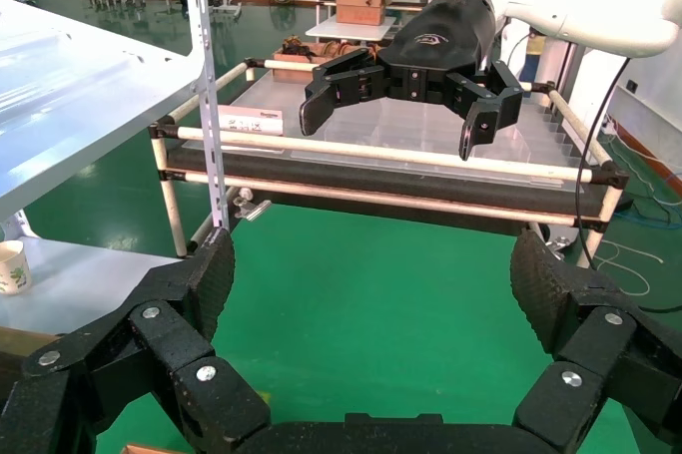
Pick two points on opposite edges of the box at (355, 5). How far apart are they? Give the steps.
Actual size: about 33.3 cm
Endpoints: (337, 4), (385, 7)
Apparent size = sqrt((385 - 337)^2 + (7 - 4)^2) = 48 px
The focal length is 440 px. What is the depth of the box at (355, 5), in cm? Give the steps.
Depth = focal length * actual size / apparent size = 440 * 33.3 / 48 = 305.2 cm
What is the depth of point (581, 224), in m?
0.948
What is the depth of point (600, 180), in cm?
92.0
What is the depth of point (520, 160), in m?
1.085
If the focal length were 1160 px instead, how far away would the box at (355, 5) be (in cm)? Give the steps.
Depth = focal length * actual size / apparent size = 1160 * 33.3 / 48 = 804.8 cm
